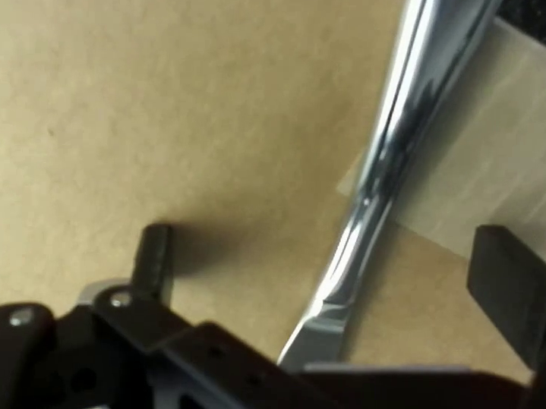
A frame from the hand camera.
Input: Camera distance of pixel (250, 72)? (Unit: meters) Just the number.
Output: 0.136
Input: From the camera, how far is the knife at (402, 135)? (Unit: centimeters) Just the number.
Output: 14.6
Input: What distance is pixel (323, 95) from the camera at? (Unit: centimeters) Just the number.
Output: 14.2
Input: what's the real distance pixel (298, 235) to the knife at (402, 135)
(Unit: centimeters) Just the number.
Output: 4.0
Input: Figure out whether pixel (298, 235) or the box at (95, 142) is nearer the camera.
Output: box at (95, 142)
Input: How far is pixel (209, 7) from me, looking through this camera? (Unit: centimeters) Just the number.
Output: 12.7
